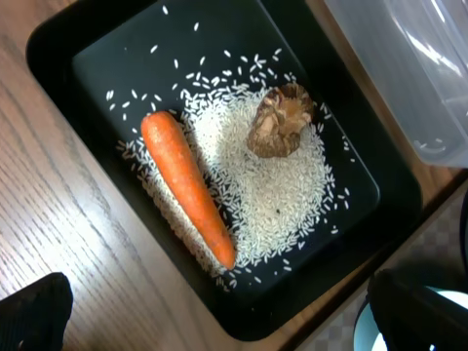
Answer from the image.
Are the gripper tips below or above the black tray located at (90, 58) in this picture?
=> In the picture, the gripper tips are below the black tray located at (90, 58).
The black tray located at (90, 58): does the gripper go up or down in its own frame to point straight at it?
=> Move up.
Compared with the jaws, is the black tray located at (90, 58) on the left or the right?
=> Going by the photo, left.
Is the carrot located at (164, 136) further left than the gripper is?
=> Yes.
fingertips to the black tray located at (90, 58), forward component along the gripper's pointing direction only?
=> 7.5 inches.
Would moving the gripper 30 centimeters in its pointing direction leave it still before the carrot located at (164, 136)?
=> No.
